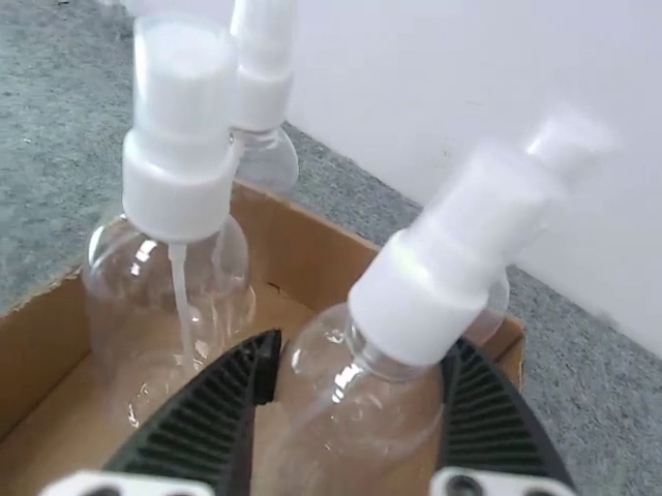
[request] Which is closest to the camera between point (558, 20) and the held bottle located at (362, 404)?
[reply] the held bottle located at (362, 404)
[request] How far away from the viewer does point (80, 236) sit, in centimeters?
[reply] 22.6 cm
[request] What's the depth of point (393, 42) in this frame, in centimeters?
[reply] 28.6 cm
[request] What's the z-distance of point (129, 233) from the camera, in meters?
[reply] 0.114 m
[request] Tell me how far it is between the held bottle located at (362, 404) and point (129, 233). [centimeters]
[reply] 6.9 cm
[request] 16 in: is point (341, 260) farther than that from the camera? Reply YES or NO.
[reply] NO
